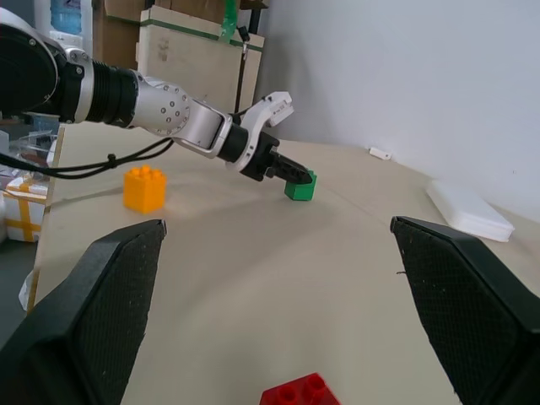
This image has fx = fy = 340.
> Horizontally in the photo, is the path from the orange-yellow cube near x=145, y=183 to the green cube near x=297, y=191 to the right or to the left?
right
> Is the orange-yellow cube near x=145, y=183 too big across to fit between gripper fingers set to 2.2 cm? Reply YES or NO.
YES.
